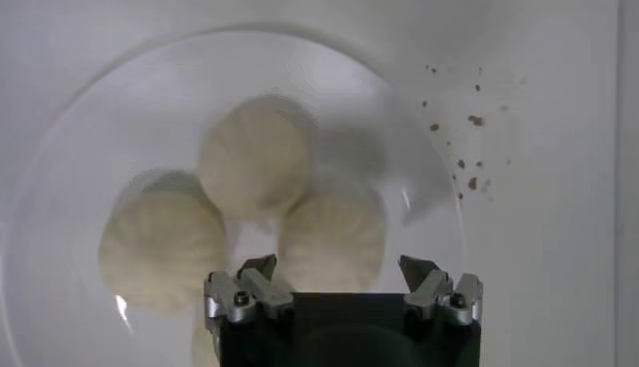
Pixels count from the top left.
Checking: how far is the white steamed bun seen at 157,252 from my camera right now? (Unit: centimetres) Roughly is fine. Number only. 20
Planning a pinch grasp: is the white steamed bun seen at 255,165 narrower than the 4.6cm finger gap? no
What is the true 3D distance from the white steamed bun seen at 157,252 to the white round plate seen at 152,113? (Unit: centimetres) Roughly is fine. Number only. 10
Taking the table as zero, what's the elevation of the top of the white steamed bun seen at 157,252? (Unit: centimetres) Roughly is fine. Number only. 5
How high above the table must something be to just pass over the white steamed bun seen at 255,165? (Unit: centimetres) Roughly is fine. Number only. 4
